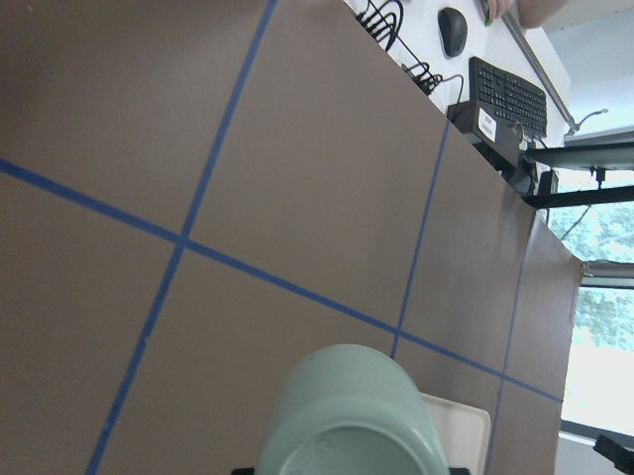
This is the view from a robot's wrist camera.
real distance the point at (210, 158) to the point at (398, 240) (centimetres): 34.5
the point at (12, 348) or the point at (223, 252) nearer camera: point at (12, 348)
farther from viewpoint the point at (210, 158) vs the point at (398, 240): point at (398, 240)
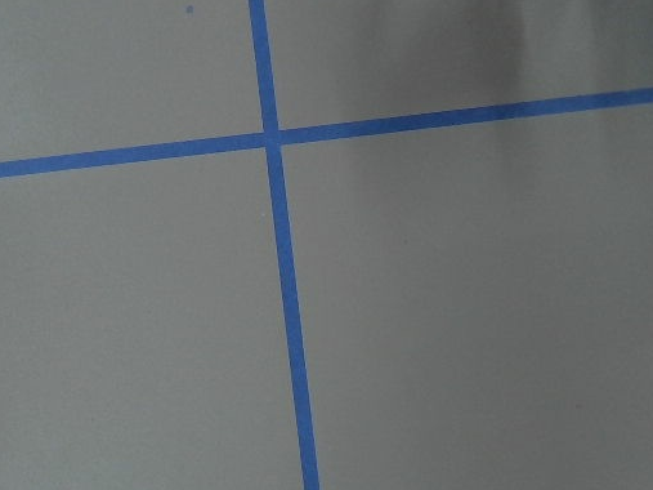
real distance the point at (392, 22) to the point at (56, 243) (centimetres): 26.7
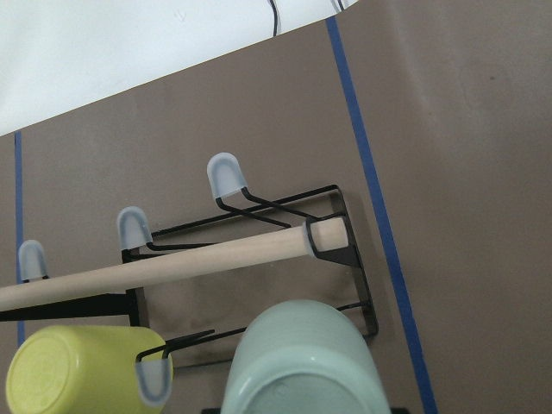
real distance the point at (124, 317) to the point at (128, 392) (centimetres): 17.2
